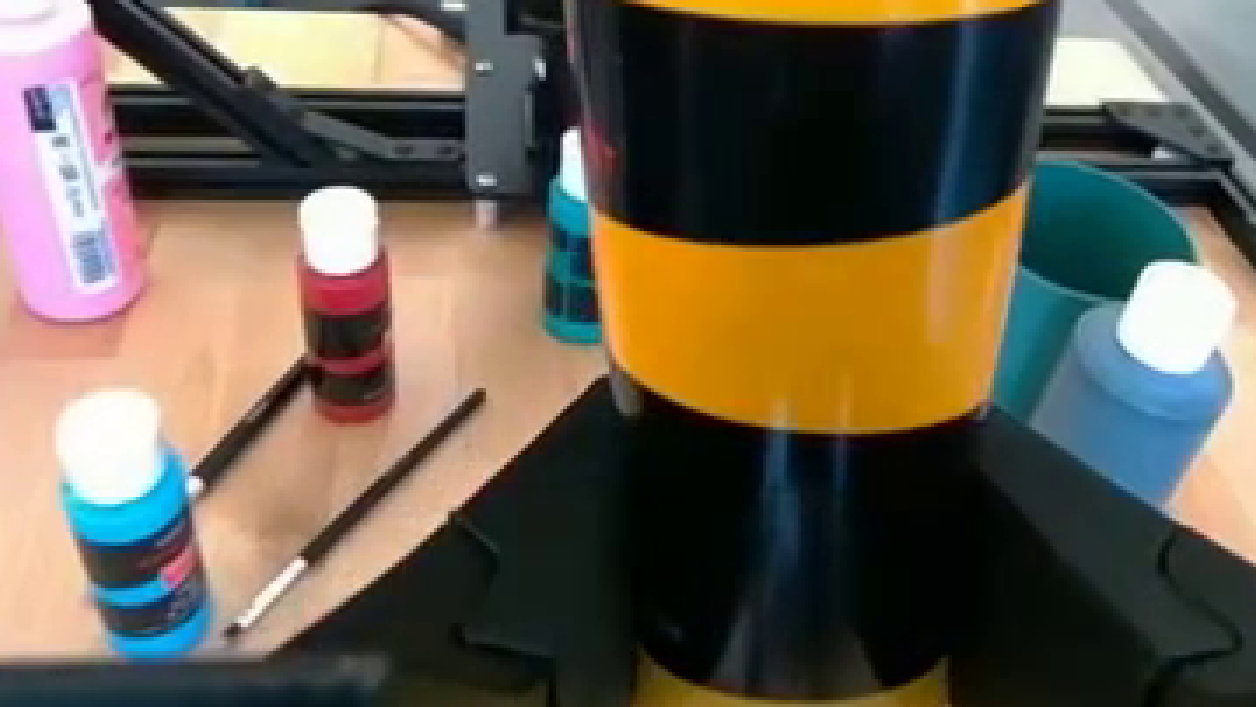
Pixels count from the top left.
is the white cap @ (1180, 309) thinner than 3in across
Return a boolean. true
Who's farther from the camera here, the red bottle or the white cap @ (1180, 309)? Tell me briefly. the red bottle
